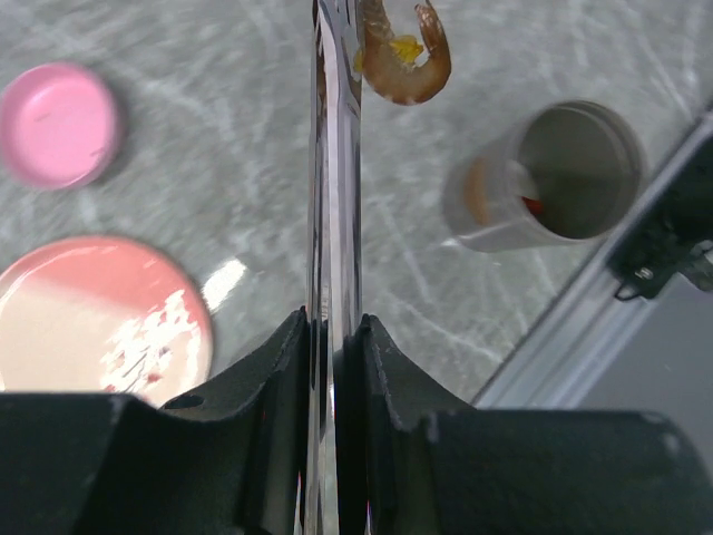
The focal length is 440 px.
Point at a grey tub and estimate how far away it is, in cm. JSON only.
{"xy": [557, 173], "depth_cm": 41.5}
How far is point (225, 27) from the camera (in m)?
0.428
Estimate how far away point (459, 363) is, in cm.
45.9
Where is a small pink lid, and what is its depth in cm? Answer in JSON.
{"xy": [59, 123], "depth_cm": 40.4}
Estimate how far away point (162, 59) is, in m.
0.421
